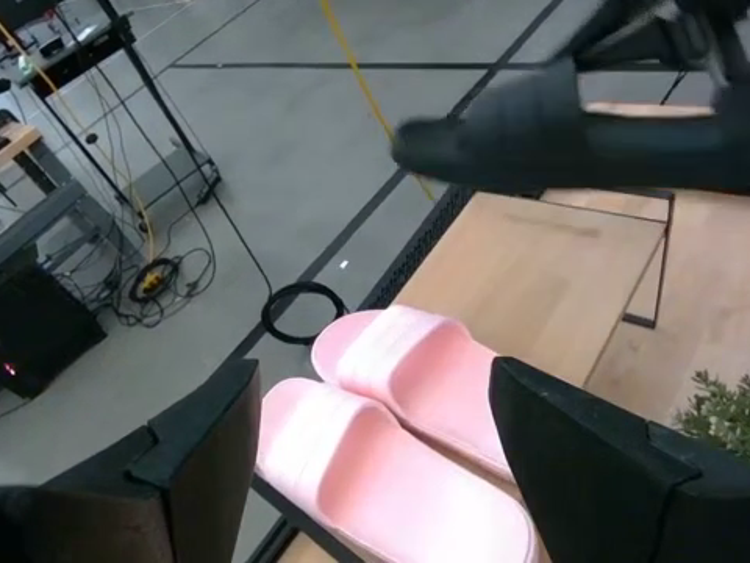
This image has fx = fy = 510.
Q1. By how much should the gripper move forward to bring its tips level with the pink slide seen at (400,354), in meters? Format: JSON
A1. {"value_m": 0.265}

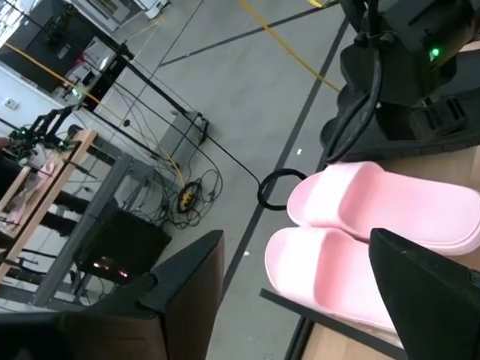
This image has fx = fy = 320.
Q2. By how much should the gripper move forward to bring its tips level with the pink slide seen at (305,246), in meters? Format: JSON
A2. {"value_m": 0.242}

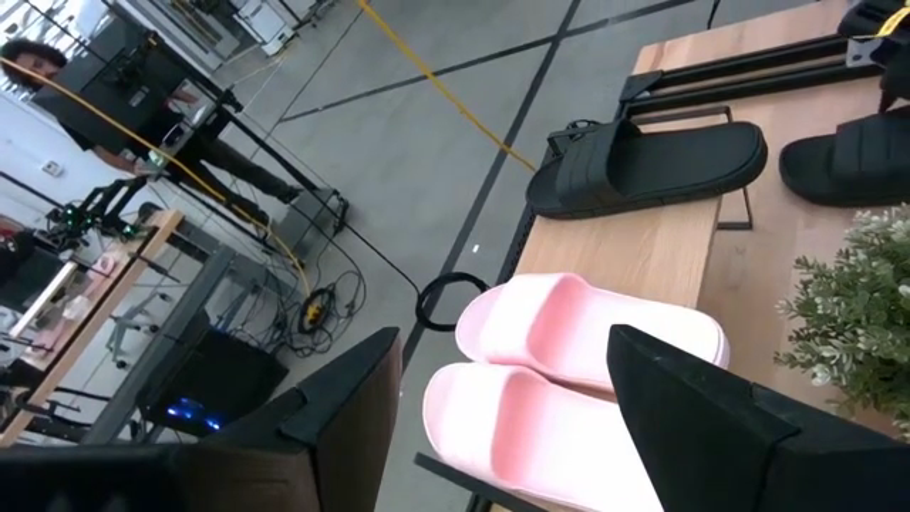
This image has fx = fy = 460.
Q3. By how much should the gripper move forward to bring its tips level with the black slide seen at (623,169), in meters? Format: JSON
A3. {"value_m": 0.405}

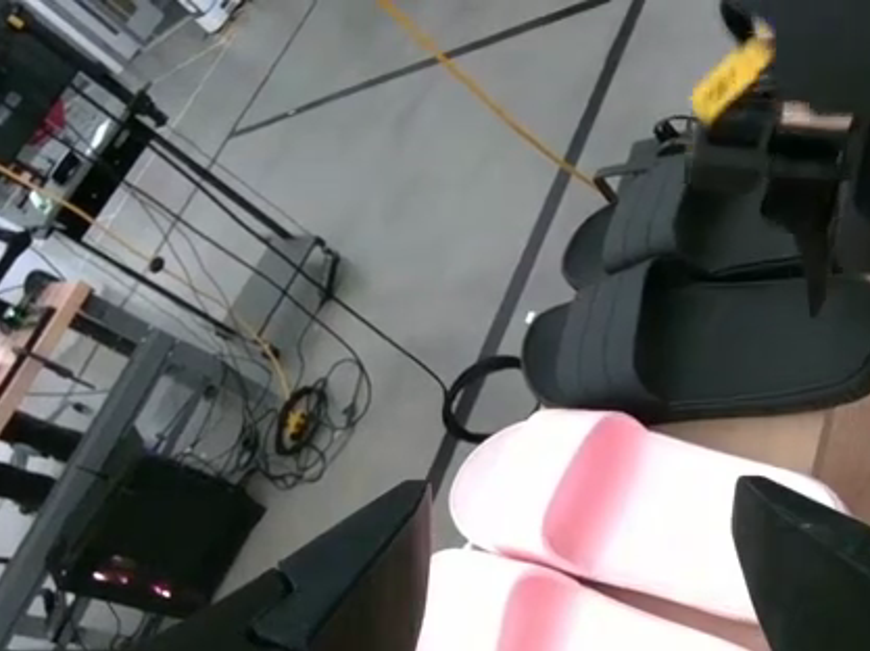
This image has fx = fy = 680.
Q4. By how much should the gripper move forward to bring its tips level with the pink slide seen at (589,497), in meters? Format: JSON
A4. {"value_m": 0.238}

